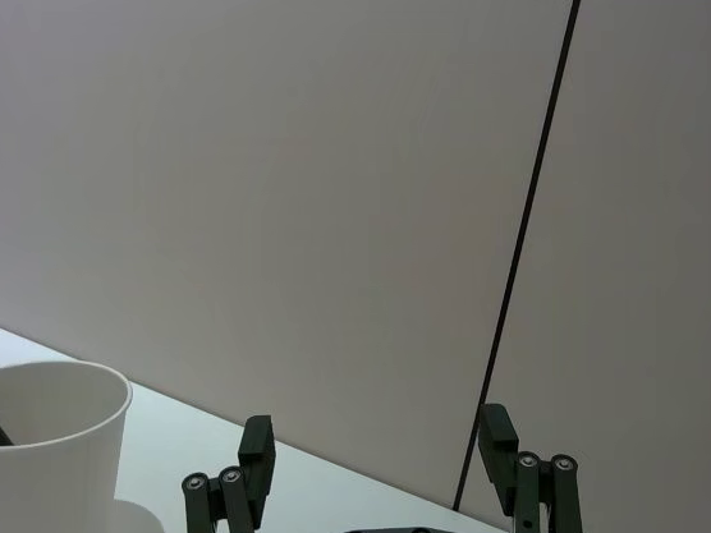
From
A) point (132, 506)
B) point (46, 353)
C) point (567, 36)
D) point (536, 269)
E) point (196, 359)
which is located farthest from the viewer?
point (46, 353)

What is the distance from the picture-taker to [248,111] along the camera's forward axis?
0.398m

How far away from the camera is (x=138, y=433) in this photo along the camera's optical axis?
46.0 cm

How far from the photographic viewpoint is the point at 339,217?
15.15 inches

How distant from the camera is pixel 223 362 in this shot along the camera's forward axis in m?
0.468

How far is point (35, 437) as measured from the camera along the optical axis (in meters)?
0.297

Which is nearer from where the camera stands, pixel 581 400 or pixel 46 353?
pixel 581 400

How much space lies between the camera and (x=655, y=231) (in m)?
0.297

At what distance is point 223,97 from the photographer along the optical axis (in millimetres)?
405

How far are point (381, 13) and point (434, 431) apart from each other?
306 mm

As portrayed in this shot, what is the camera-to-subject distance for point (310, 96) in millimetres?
373

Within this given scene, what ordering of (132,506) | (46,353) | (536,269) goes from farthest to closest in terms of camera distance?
(46,353), (132,506), (536,269)

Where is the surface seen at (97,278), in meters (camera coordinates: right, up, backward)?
(-0.260, -0.012, -0.511)

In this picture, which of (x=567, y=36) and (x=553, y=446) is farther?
(x=553, y=446)

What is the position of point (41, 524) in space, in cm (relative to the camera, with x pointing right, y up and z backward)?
(-15.8, -13.1, -25.2)

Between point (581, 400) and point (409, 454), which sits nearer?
point (581, 400)

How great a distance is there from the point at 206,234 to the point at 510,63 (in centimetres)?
27.9

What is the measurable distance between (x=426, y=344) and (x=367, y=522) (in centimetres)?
14.4

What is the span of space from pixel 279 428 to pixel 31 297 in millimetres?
328

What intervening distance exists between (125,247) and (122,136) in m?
0.104

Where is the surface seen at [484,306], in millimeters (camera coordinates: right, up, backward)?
(90, -28, -352)

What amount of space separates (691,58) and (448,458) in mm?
311

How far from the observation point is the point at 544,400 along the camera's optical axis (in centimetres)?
34.8
